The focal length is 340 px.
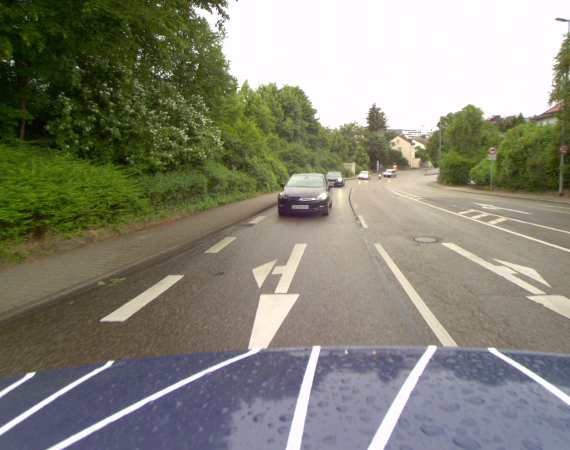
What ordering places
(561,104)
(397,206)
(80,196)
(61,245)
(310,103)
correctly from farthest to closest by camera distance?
(310,103) > (561,104) > (397,206) > (80,196) > (61,245)

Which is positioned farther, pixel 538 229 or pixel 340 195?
pixel 340 195

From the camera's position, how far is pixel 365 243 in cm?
767

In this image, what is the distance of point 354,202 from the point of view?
1700 cm

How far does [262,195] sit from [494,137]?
106ft

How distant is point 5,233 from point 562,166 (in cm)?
2368

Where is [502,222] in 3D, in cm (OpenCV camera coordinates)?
(660, -7, 985)

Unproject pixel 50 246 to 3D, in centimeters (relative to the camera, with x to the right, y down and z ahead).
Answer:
(-413, 33, 666)

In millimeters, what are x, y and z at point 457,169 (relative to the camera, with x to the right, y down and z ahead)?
(21422, -6880, 39819)

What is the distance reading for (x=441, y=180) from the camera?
50.4m

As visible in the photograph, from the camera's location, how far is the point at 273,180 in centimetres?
2216

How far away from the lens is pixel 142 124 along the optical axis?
33.9 ft

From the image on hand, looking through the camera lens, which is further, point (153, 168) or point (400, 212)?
point (400, 212)

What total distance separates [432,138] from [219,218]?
60344 mm

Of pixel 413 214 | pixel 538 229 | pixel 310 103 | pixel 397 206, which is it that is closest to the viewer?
pixel 538 229

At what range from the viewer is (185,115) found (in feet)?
37.8

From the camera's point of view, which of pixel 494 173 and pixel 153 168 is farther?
pixel 494 173

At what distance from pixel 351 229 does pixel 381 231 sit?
855 mm

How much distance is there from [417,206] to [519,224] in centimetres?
553

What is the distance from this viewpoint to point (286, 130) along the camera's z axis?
42451 mm

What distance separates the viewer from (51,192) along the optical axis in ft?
22.7

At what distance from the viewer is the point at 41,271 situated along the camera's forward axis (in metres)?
6.12

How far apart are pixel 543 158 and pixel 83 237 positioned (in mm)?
23746
